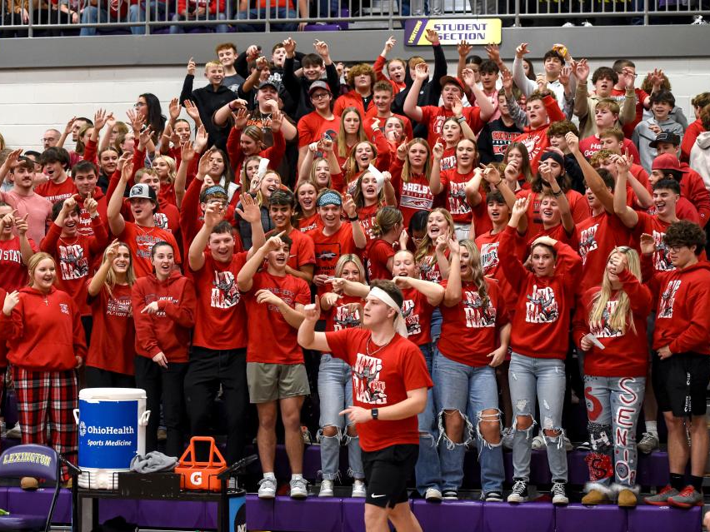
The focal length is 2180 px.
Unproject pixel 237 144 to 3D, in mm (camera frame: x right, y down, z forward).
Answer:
(-1164, -1201, 21467)

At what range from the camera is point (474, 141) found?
2042 cm

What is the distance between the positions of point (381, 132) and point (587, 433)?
564cm

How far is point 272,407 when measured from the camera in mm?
16296

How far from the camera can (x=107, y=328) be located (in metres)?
17.4

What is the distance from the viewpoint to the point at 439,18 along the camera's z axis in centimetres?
2656

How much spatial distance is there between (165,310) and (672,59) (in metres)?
11.1

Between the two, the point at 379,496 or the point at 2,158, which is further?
the point at 2,158

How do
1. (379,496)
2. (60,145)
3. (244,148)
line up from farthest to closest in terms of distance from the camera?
(60,145) → (244,148) → (379,496)

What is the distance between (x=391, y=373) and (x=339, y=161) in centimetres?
698

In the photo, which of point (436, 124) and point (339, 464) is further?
point (436, 124)

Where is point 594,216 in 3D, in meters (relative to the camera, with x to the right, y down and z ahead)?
(1.88, -0.39, 17.11)

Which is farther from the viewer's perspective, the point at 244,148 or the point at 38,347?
the point at 244,148

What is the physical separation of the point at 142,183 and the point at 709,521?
9.87m

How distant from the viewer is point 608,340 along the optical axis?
15.5 metres

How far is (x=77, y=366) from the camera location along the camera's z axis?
1726 centimetres

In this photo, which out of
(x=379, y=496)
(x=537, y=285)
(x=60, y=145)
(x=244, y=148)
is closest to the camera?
(x=379, y=496)

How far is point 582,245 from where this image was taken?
17002 mm

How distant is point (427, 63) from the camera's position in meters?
26.5

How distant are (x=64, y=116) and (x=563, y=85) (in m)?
7.79

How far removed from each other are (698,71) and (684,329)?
11.0 m

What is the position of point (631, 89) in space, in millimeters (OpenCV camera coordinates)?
(2787, -1783, 21956)

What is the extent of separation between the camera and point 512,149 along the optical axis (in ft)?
60.9
